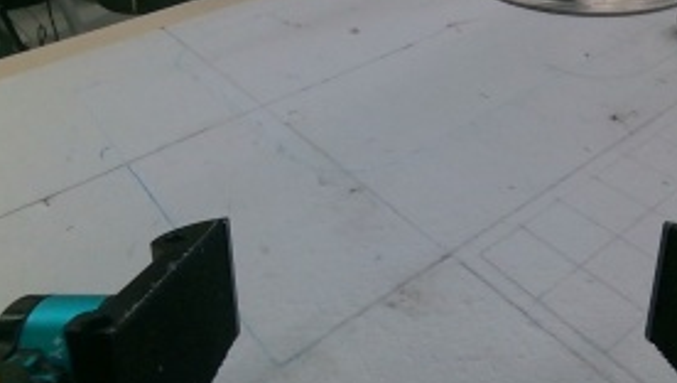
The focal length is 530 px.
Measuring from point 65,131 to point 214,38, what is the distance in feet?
0.348

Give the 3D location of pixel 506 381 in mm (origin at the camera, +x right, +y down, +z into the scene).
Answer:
(44, 50, 134)

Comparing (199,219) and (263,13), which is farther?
(263,13)

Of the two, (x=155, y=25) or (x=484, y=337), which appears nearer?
(x=484, y=337)

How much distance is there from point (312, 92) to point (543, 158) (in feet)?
0.383

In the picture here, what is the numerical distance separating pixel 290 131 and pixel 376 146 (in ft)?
0.135

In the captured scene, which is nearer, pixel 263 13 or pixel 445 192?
pixel 445 192

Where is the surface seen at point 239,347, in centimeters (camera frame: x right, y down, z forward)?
(-2.8, 4.5, 15.4)

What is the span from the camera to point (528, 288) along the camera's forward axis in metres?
0.157

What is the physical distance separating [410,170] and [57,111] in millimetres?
183

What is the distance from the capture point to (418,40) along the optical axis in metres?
0.299

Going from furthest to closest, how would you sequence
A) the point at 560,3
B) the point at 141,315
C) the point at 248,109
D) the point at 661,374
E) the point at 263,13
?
1. the point at 263,13
2. the point at 560,3
3. the point at 248,109
4. the point at 661,374
5. the point at 141,315

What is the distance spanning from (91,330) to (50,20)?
238.4cm

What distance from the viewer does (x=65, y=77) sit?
0.310m

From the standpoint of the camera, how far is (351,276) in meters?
0.170

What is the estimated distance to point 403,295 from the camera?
6.34 inches

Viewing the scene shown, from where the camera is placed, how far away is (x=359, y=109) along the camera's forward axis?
9.81 inches

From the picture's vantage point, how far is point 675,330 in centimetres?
8.3

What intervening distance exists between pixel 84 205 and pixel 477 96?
17.2 cm

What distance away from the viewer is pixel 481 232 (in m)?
0.178

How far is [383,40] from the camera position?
304 mm

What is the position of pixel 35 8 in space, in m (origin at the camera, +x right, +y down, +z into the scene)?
(-1.217, -0.735, 2.322)

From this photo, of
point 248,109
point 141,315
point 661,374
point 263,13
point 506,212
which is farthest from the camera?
point 263,13
